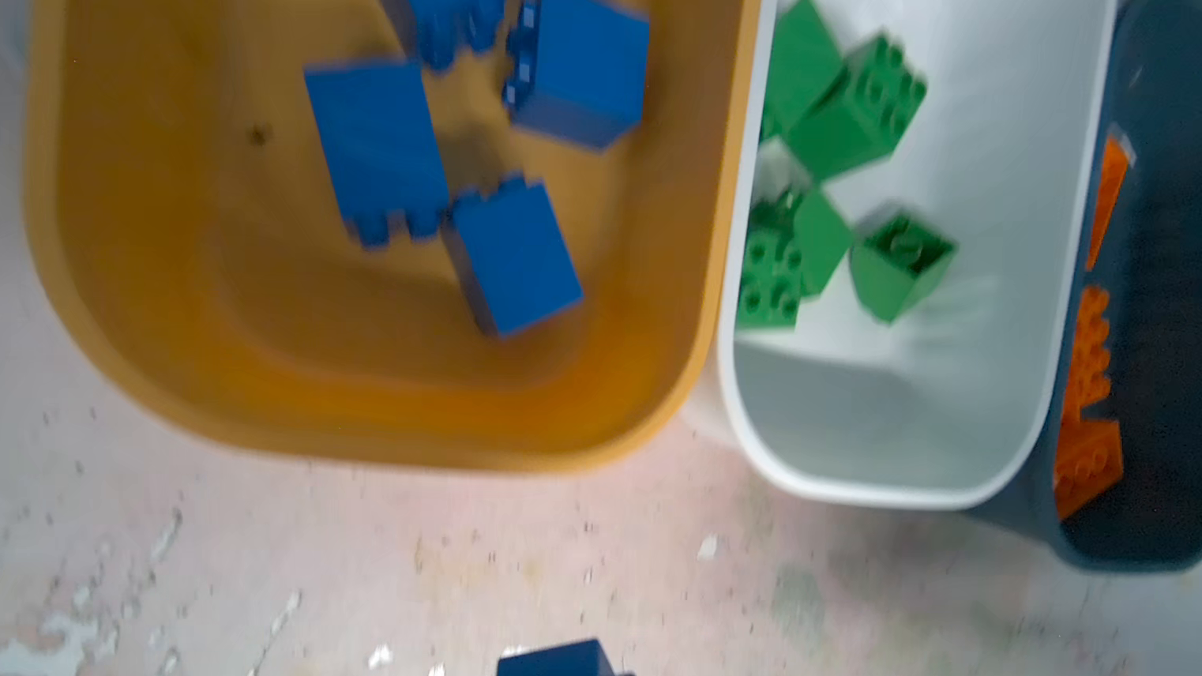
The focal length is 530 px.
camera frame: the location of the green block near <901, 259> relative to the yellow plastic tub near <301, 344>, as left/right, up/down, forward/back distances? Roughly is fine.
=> right 242 millimetres / up 43 millimetres / forward 60 millimetres
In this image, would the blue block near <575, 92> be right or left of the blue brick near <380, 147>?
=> right
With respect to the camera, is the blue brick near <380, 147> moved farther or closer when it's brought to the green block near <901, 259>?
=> farther
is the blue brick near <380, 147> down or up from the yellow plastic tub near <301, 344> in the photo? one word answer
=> up
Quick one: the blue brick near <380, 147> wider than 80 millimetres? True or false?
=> false
